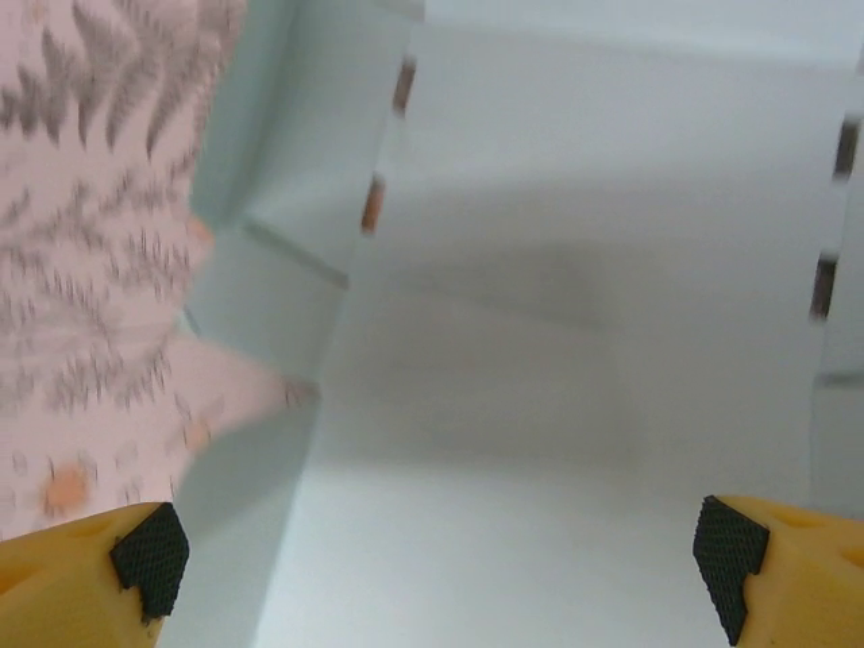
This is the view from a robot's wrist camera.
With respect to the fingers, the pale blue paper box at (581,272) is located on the right.
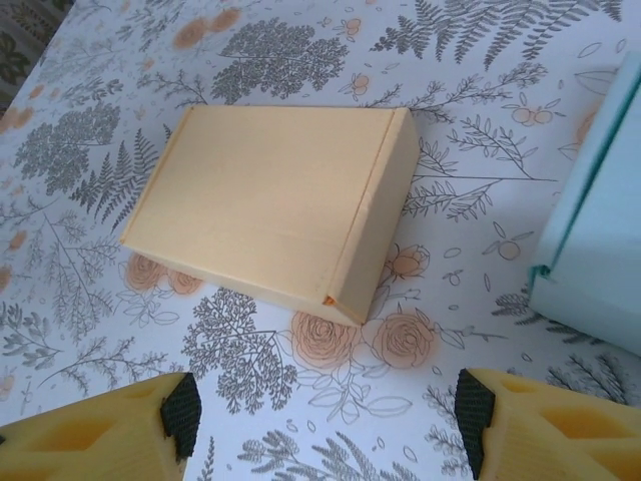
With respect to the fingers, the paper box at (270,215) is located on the left.
